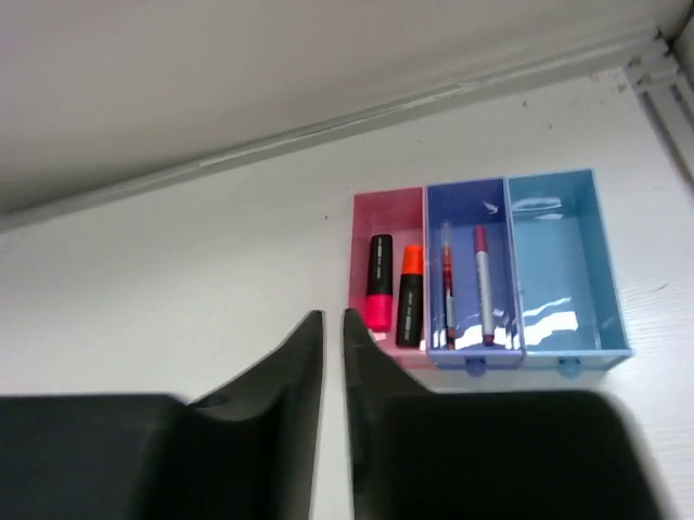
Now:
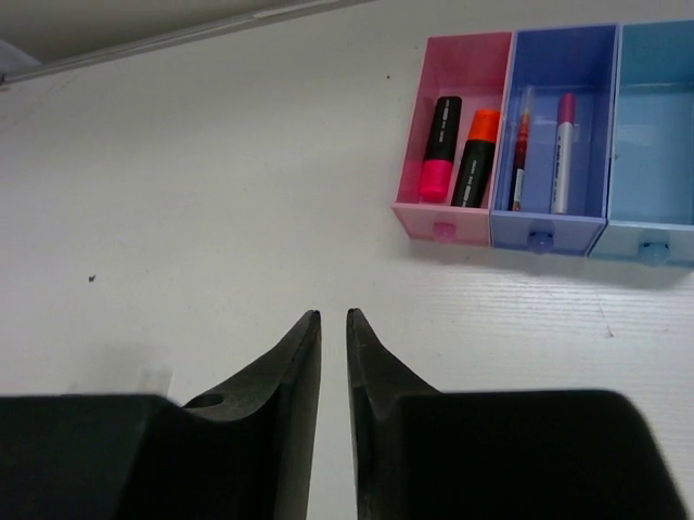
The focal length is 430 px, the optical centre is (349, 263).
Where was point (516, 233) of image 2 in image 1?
[455, 360]
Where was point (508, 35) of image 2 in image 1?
[419, 189]
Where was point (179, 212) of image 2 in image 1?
[143, 361]
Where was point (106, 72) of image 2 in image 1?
[61, 224]
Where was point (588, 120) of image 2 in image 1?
[499, 246]
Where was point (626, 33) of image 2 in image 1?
[511, 184]
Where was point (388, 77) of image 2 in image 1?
[326, 217]
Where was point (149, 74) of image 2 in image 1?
[103, 224]
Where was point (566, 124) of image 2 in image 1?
[481, 252]
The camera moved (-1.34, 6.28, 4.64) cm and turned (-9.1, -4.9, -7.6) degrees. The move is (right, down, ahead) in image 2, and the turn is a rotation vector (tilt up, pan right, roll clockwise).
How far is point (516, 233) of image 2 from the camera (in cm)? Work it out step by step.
Same point in image 1: (455, 360)
Lens distortion: small
Corrected for the turn = (455, 360) rotated by (9.1, 4.9, 7.6) degrees = (482, 307)
Shift in y = 307 - 233 = 74 px
Pixels from centre = 307 - 263 = 44 px
Depth = (focal length * move down - pixels from centre * move ahead) / shift = (430 * 6.28 - 44 * 4.64) / 74 = (2700.4 - 204.16) / 74 = 2496.24 / 74 = 33.7 cm
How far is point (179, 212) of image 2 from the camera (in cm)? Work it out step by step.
Same point in image 1: (143, 361)
Lens distortion: small
Corrected for the turn = (143, 361) rotated by (9.1, 4.9, 7.6) degrees = (184, 265)
Shift in y = 265 - 212 = 53 px
Pixels from centre = 265 - 263 = 2 px
Depth = (focal length * move down - pixels from centre * move ahead) / shift = (430 * 6.28 - 2 * 4.64) / 53 = (2700.4 - 9.28) / 53 = 2691.12 / 53 = 50.8 cm
